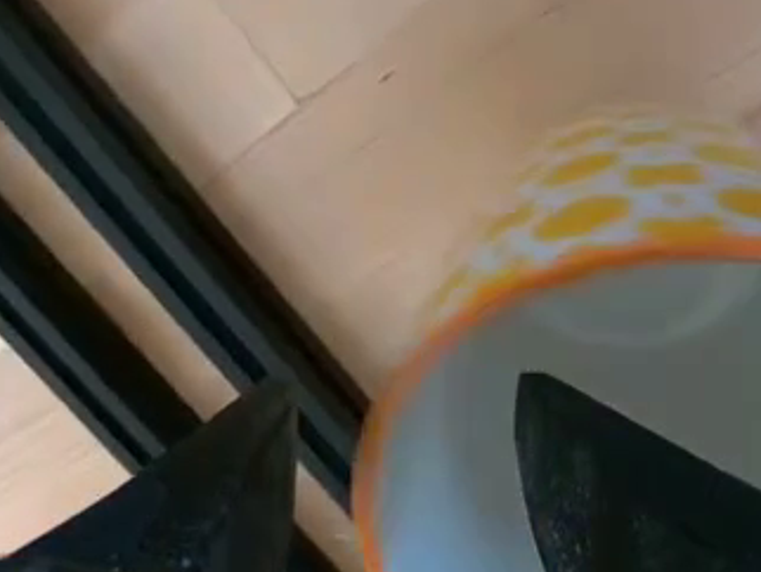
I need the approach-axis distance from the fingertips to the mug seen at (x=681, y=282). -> 0.069 m from the fingertips.
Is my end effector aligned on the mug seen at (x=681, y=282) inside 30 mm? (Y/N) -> N.
